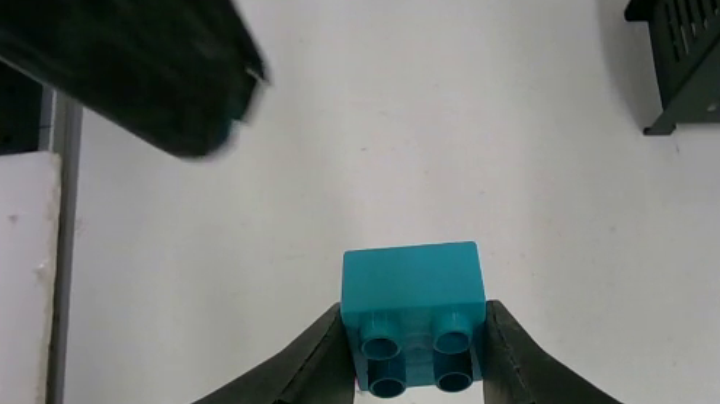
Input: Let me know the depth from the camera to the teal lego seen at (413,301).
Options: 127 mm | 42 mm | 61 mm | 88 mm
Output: 127 mm
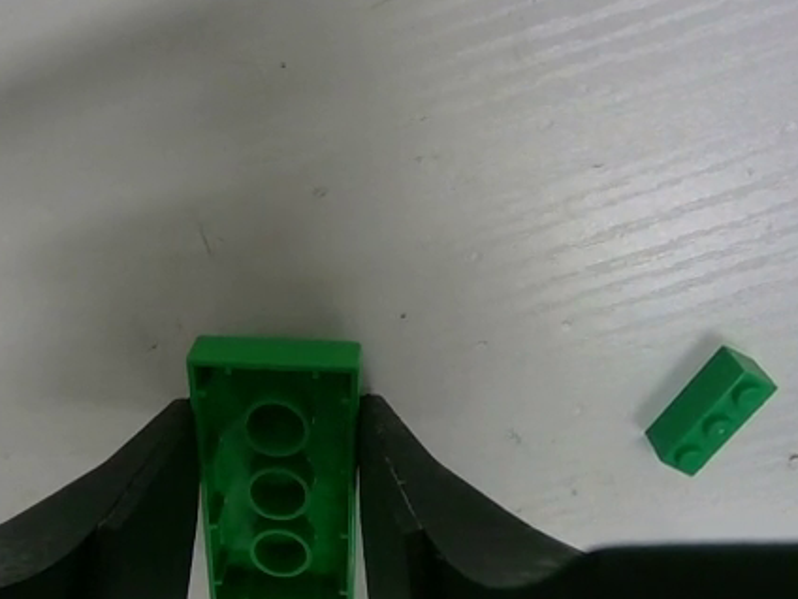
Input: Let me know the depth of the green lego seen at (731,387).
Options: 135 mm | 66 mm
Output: 135 mm
